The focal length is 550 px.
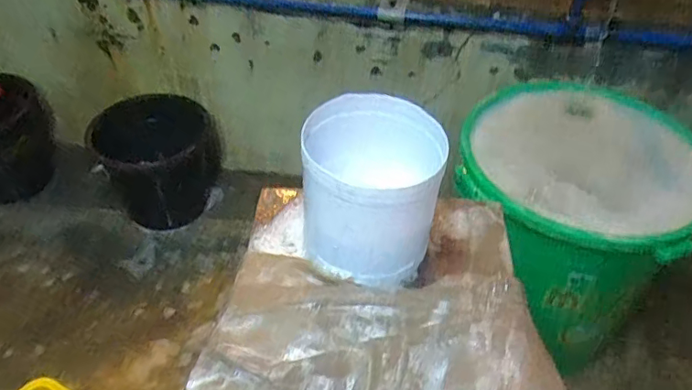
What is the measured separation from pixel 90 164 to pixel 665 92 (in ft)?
5.036

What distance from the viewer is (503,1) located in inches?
50.47

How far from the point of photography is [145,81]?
1539 mm

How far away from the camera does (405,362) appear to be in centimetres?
55.5

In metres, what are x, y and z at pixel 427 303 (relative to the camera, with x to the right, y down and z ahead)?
(0.088, 0.117, 0.592)

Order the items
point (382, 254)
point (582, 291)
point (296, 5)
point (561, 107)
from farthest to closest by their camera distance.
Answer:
point (296, 5) > point (561, 107) > point (582, 291) > point (382, 254)

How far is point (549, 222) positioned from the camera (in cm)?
87.7

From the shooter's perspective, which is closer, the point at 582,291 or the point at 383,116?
the point at 383,116

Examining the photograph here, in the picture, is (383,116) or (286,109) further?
(286,109)

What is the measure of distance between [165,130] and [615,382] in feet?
4.432

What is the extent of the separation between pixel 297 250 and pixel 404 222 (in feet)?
0.558

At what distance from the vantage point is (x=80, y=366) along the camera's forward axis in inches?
47.80

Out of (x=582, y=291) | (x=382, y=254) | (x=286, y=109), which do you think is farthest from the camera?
(x=286, y=109)

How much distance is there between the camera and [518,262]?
3.161ft

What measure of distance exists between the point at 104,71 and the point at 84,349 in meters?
0.751

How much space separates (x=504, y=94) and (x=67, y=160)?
124.7 cm

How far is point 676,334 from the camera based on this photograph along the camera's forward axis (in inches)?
51.71

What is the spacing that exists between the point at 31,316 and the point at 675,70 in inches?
61.84

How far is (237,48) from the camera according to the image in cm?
141.7

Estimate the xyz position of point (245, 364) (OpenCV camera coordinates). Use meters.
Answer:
(-0.097, 0.164, 0.529)

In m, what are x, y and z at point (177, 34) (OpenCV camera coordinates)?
(-0.440, -0.418, 1.426)

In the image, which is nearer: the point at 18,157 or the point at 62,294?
the point at 62,294

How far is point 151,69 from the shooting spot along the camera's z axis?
1.510 metres
